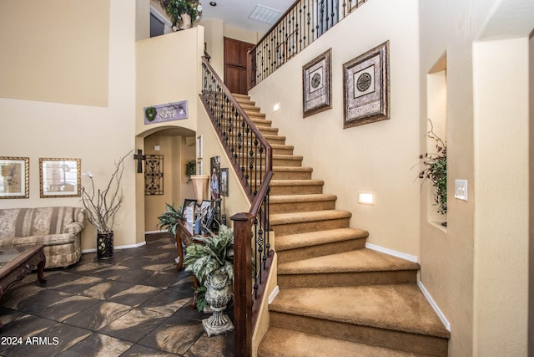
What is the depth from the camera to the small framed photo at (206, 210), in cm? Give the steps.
Edges: (206, 200), (204, 220)
Real span across the line of sight ≈ 25.0 cm
Span in the image = √((206 − 204)² + (220 − 200)²) = 20 px
Focal length ≈ 260 px
Depth = focal length × real span / span in the image = 260 × 25.0 / 20 = 325.0 cm
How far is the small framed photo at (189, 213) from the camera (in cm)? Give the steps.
Edges: (190, 199), (188, 223)
Real span across the line of sight ≈ 32.4 cm
Span in the image = √((190 − 188)² + (223 − 199)²) = 24 px
Depth = focal length × real span / span in the image = 260 × 32.4 / 24 = 351.0 cm
